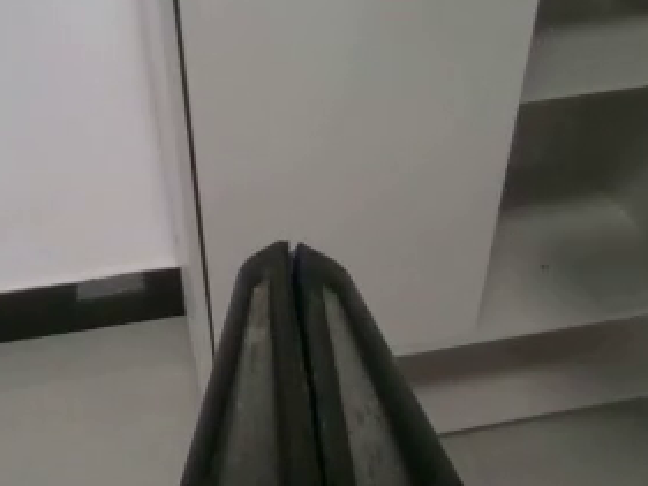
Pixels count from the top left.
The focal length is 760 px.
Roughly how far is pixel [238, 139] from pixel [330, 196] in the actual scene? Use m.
0.088 m

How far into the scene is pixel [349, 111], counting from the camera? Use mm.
532 mm

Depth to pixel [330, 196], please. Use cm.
56.6 cm

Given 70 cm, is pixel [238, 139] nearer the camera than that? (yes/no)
yes

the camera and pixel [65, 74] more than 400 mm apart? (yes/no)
yes

